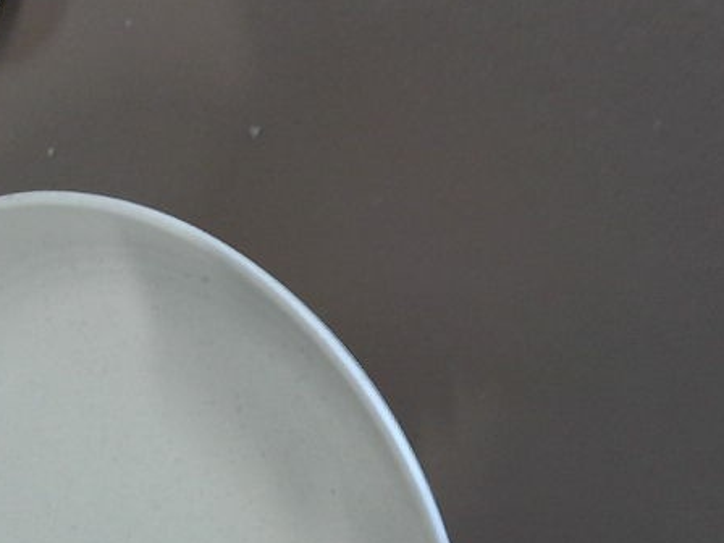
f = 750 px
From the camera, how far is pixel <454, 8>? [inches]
roughly 8.7 inches
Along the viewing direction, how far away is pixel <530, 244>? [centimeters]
roughly 22.1 centimeters
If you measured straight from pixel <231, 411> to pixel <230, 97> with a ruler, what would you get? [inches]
roughly 4.4 inches
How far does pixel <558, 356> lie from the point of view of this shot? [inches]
roughly 8.7 inches
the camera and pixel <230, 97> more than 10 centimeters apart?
yes
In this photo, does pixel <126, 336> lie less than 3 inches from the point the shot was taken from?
no
